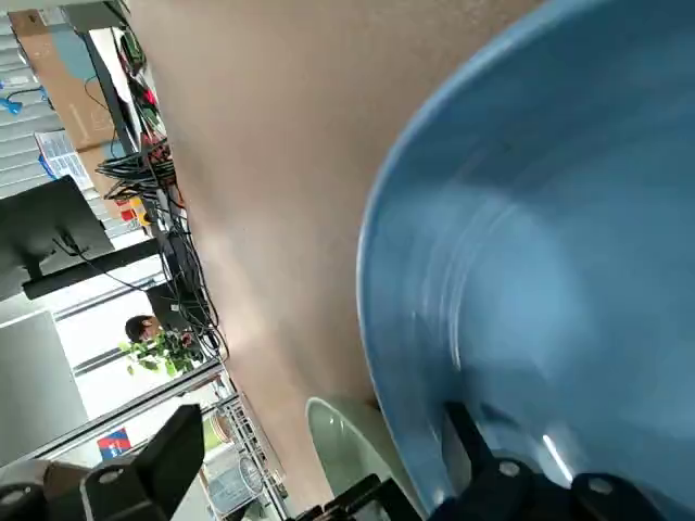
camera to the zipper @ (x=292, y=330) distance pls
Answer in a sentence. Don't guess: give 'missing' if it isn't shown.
missing
What's nearer the camera in this picture, pixel (x=438, y=254) or pixel (x=519, y=175)? Answer in a sentence.
Looking at pixel (x=438, y=254) and pixel (x=519, y=175), what sits nearer the lens is pixel (x=519, y=175).
How far away does the blue plate @ (x=543, y=271) sit from the point where this was shot? Answer in a sentence. Don't guess: give 'missing' if it isn't shown.
From the lens, the blue plate @ (x=543, y=271) is about 105 millimeters away.
